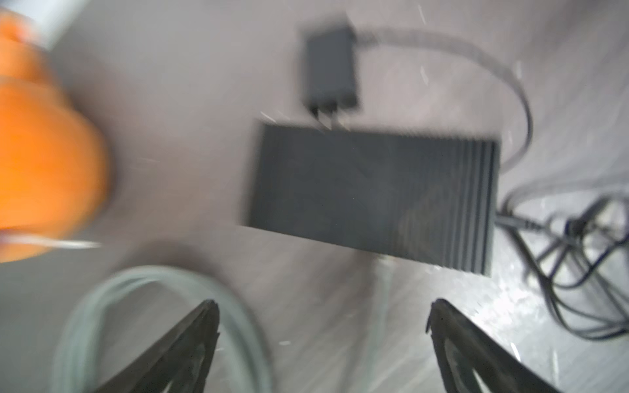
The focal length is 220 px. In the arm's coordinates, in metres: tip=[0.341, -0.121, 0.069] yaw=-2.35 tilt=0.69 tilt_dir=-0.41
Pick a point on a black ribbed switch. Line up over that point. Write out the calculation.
Black ribbed switch: at (371, 194)
Spot straight below the gripper: (343, 283)
Error right in the image ≈ 0.022 m
Error up in the image ≈ 0.053 m
Image right, in the arm's axes = (cos(yaw), sin(yaw)) = (cos(-2.35), sin(-2.35)) = (-0.703, -0.711)
Image up, in the arm's axes = (-sin(yaw), cos(yaw)) = (0.711, -0.703)
Move = error right * image right + error up * image up = 0.022 * (-0.703, -0.711) + 0.053 * (0.711, -0.703) = (0.022, -0.053) m
New position = tip + move = (0.341, -0.121) + (0.022, -0.053) = (0.363, -0.174) m
Length of the move = sqrt(0.022^2 + (-0.053)^2) = 0.057 m
Already lined up (within 0.02 m)? 0.057 >= 0.02, so no
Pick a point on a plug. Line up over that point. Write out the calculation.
Plug: at (332, 71)
Spot straight below the gripper: (343, 283)
Error right in the image ≈ 0.001 m
Error up in the image ≈ 0.127 m
Image right, in the arm's axes = (cos(yaw), sin(yaw)) = (cos(-2.35), sin(-2.35)) = (-0.703, -0.711)
Image up, in the arm's axes = (-sin(yaw), cos(yaw)) = (0.711, -0.703)
Move = error right * image right + error up * image up = 0.001 * (-0.703, -0.711) + 0.127 * (0.711, -0.703) = (0.090, -0.090) m
New position = tip + move = (0.341, -0.121) + (0.090, -0.090) = (0.431, -0.211) m
Length of the move = sqrt(0.090^2 + (-0.090)^2) = 0.127 m
Already lined up (within 0.02 m)? 0.127 >= 0.02, so no
